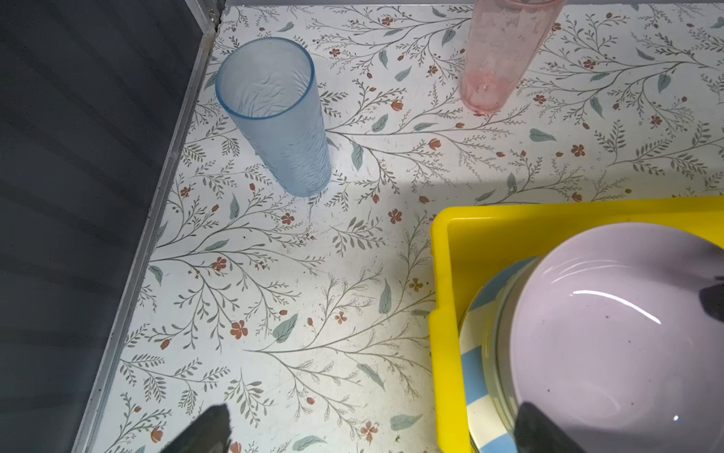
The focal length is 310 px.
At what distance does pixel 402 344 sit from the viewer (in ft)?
1.017

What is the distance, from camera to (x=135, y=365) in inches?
12.72

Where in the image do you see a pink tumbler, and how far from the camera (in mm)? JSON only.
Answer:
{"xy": [507, 41], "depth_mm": 309}

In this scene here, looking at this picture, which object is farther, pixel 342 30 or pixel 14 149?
pixel 342 30

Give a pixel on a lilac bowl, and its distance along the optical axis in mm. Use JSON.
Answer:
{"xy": [618, 351], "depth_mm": 211}

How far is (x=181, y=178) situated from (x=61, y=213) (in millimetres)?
120

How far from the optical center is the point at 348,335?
31.7cm

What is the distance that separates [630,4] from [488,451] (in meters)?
0.586

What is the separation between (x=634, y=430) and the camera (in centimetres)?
19.5

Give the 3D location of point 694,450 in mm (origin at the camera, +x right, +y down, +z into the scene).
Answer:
(201, 127, 175)

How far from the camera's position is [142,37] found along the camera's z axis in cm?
43.3

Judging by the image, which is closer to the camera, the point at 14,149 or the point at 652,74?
the point at 14,149

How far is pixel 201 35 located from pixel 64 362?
1.636 ft

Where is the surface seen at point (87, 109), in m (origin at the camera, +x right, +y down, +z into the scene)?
(-0.303, -0.120, 0.357)

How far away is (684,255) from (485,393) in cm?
16.0

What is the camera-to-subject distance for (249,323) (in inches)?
13.00

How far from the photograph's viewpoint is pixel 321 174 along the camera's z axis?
1.166ft

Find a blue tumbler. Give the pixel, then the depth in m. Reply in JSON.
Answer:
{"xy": [280, 117], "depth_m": 0.252}

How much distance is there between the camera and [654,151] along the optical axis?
1.202ft
